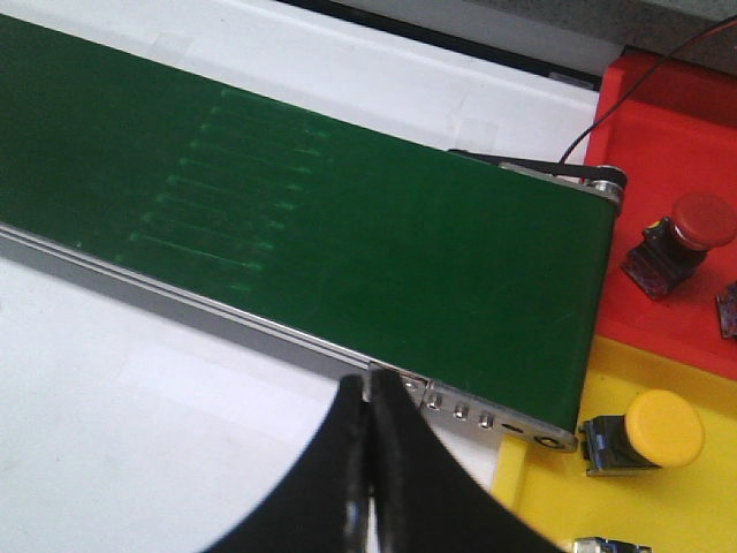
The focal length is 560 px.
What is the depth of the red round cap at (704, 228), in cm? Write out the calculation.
Actual size ≈ 3.5 cm
Edges: (704, 192), (704, 249)
Size in pixels = 249 - 192 = 57 px
Distance = focal length × actual size / size in pixels = 560 × 3.5 / 57 = 34.4 cm
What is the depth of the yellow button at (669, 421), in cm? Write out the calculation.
Actual size ≈ 3.6 cm
Edges: (645, 458), (684, 399)
Size in pixels = √((684 - 645)² + (458 - 399)²) = 71 px
Distance = focal length × actual size / size in pixels = 560 × 3.6 / 71 = 28.4 cm
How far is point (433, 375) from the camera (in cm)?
29.8
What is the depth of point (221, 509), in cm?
33.5
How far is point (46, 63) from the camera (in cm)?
39.8
